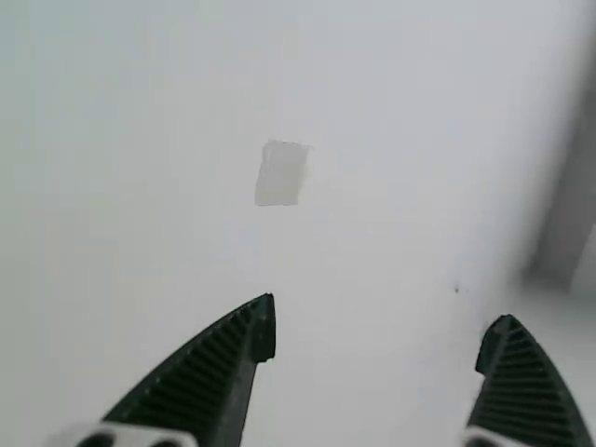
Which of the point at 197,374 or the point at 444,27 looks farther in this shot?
the point at 444,27

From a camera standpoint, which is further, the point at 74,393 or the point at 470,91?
the point at 470,91

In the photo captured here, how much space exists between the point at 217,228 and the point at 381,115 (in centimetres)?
21.4

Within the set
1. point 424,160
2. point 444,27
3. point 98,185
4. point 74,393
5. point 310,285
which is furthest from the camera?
point 424,160

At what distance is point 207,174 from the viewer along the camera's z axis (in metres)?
0.307

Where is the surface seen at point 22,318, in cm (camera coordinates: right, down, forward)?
(-16.0, 5.3, 23.7)

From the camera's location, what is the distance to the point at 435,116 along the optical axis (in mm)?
502

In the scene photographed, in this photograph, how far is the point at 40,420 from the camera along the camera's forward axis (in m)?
0.263

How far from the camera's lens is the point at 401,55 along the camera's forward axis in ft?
1.408

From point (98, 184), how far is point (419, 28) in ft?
1.154

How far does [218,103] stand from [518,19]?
0.488 metres

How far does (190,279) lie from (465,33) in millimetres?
421

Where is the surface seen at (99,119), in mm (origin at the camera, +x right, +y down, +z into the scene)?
(-121, -61, 246)

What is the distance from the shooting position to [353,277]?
47.6cm

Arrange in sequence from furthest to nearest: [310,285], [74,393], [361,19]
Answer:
[310,285] > [361,19] > [74,393]

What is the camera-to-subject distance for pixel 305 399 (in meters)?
0.472

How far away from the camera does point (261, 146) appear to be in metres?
0.336

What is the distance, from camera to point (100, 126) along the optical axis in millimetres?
247

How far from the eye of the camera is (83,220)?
0.252 meters

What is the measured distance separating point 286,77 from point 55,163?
0.592 feet

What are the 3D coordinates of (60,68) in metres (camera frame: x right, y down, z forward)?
(-0.131, -0.082, 0.223)

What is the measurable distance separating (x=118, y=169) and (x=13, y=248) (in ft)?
0.234

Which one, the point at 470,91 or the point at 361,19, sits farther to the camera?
the point at 470,91
